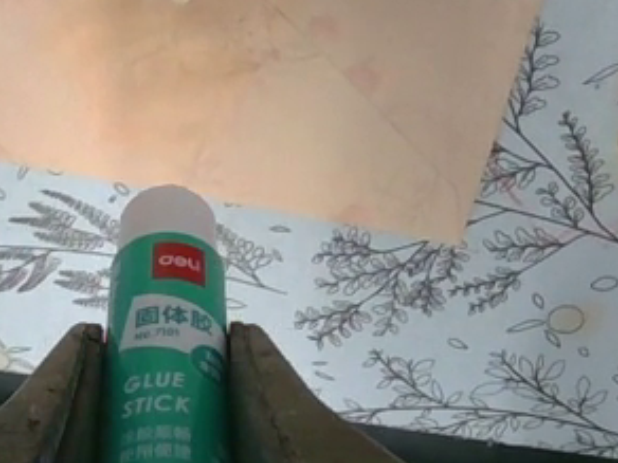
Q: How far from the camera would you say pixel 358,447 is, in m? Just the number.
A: 0.095
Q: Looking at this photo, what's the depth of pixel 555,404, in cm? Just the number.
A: 26.4
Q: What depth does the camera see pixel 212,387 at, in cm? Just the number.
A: 12.8
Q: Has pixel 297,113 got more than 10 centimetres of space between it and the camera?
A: Yes
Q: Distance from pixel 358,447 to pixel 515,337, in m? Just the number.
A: 0.165
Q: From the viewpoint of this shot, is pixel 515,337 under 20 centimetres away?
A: No
